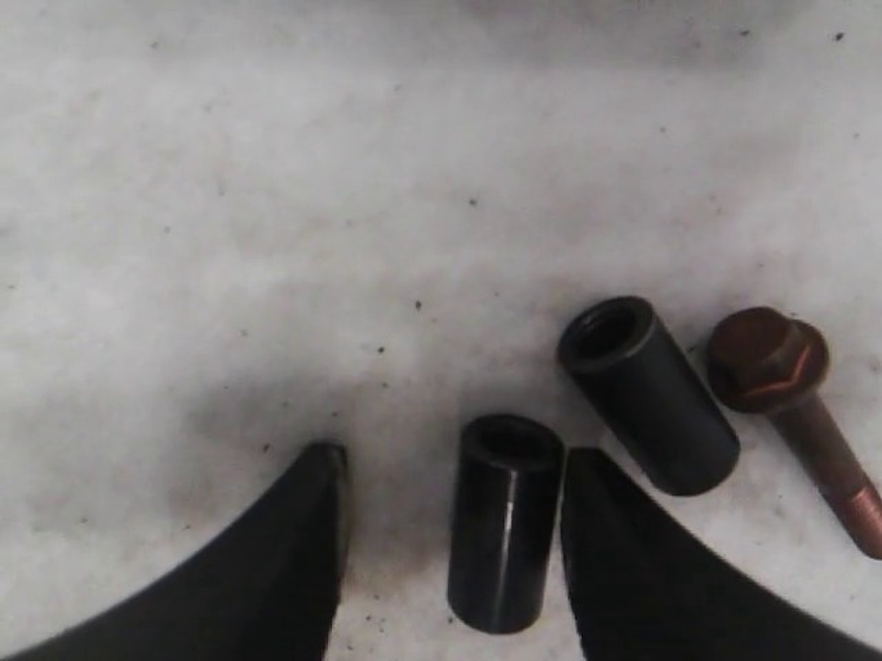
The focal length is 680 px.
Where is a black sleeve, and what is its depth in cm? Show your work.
Pixel: (505, 523)
Edges: (491, 634), (516, 416)
Size in the image = √((516 - 491)² + (634 - 416)²) = 219 px
Actual size ≈ 3.5 cm
Depth = focal length · actual size / size in the image = 680 · 3.5 / 219 = 10.9 cm
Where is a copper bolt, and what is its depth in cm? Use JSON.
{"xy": [787, 394], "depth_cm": 11.4}
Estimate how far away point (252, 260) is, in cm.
10.4
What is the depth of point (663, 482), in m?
0.120
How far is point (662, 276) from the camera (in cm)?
12.0
